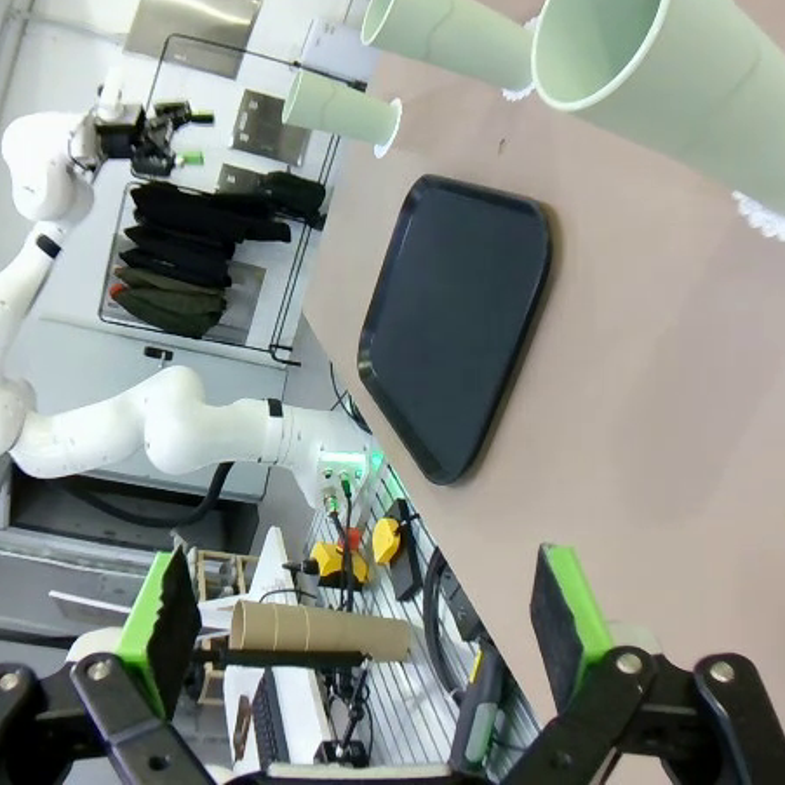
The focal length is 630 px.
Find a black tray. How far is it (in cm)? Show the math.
Position in the image: (467, 263)
Edge pixels: (408, 448), (492, 190)
Apparent span = sqrt((492 - 408)^2 + (448 - 190)^2) = 271 px
True span: about 26.5 cm
Depth = focal length * true span / apparent span = 630 * 26.5 / 271 = 61.6 cm
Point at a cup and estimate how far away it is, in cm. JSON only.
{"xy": [648, 53], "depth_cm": 17.4}
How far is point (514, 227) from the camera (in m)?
0.53
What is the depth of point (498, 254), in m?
0.55
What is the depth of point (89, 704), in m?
0.09
